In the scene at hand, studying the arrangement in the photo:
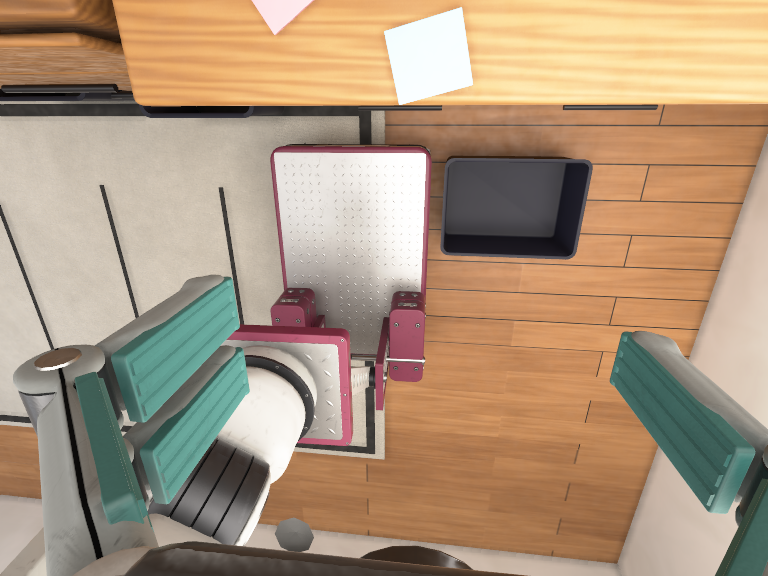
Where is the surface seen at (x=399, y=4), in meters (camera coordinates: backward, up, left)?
(-0.454, 0.321, -0.018)

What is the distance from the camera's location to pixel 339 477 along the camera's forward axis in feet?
7.280

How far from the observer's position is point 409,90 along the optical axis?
48.3 cm

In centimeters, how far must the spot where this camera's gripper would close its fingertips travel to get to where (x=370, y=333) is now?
143.4

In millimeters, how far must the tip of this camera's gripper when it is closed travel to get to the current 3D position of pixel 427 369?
1795

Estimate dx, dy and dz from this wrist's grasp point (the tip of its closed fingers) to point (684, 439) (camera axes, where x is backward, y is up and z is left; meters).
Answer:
(0.039, -0.016, -0.057)

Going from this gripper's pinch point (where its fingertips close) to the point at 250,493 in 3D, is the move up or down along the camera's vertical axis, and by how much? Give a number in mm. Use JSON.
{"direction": "down", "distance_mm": 197}

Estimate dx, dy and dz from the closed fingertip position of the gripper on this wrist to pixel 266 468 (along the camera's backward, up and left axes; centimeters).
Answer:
(-32.7, -18.7, 14.6)

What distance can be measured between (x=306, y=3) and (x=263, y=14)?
0.175ft

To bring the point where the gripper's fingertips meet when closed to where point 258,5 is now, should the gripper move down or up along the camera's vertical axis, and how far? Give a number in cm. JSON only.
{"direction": "up", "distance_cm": 34.8}

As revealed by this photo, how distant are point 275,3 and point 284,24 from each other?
0.074 feet

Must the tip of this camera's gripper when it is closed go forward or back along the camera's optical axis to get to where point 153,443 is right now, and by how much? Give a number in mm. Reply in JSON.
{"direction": "back", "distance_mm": 34}

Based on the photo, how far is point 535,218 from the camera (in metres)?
1.544

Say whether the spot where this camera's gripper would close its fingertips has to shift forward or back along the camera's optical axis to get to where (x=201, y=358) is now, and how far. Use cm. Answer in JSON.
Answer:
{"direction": "back", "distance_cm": 1.9}

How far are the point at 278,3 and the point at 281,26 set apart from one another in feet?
0.074

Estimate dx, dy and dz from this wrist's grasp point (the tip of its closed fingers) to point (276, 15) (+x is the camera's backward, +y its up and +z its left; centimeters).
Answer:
(-33.8, 33.7, 13.8)

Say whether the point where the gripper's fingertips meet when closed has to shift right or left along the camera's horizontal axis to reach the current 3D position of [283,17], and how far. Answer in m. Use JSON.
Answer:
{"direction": "left", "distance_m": 0.129}

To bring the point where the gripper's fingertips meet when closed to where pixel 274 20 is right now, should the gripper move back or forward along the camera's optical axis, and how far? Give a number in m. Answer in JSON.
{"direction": "forward", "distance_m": 0.340}

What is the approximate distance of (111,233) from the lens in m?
1.775

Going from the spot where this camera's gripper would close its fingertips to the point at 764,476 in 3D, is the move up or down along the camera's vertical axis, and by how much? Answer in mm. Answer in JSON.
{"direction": "down", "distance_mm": 17}
